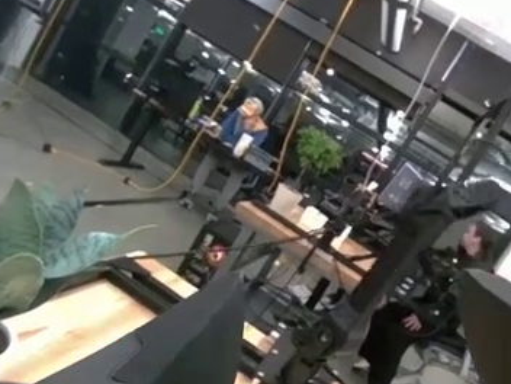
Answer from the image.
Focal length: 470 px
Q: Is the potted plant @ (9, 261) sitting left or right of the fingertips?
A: The potted plant @ (9, 261)? left.
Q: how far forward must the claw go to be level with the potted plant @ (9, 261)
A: Estimated 0.207 meters.
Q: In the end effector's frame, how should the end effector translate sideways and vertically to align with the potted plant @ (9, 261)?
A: The gripper should go 0.226 meters to the left and 0.095 meters down.
